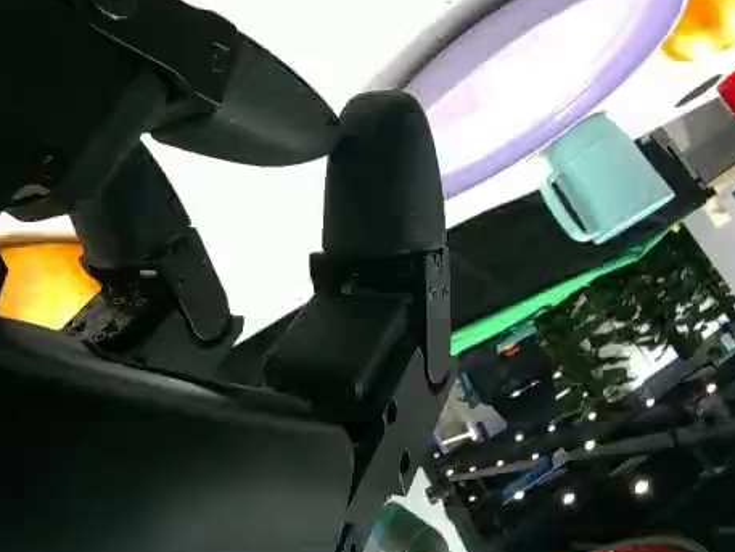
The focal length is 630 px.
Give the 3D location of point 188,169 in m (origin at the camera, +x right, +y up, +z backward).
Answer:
(-0.073, 0.043, -0.255)

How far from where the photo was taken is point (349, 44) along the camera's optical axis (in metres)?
0.233

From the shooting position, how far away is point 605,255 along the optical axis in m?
1.067

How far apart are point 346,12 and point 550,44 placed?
14.7cm

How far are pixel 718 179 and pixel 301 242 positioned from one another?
195.2cm

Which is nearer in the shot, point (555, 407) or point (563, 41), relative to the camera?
point (563, 41)

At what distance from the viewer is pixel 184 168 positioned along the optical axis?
9.89 inches

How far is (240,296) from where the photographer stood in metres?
0.465

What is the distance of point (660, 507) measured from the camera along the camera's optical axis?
4174 mm

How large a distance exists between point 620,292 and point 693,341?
0.579 metres

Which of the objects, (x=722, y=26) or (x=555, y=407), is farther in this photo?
(x=555, y=407)

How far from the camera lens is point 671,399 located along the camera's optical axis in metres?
4.179

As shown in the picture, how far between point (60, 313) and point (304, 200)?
0.144 meters

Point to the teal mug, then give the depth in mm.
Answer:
(600,177), 526 mm

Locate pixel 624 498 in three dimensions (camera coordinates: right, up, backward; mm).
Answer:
(1748, -1514, -4294)

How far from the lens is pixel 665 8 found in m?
0.319

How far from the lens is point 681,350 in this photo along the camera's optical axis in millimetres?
4082

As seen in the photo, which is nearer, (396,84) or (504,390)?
(396,84)
